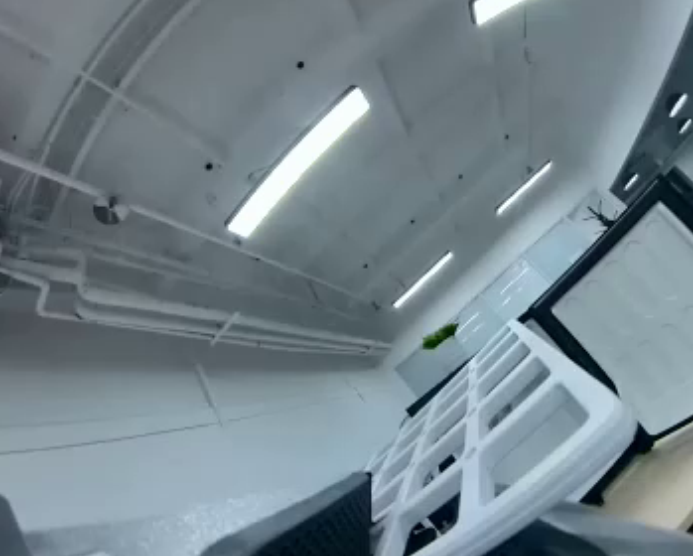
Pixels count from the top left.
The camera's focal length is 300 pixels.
less depth (pixel x=499, y=257 vs pixel x=417, y=88) ... Pixel x=417, y=88.
pixel x=404, y=209 / pixel x=499, y=257 distance ... 7 ft.
distance pixel x=233, y=261 to pixel x=278, y=439 ... 6 ft.
Euclidean distance pixel x=417, y=88 to pixel x=296, y=400 ... 12 ft.
farther of pixel x=233, y=261 and pixel x=543, y=533 ... Pixel x=233, y=261.
lens-to-pixel x=404, y=209 distance ... 14 ft.
pixel x=296, y=400 camera range ... 11 ft.
depth of pixel x=278, y=439 ... 9 ft.
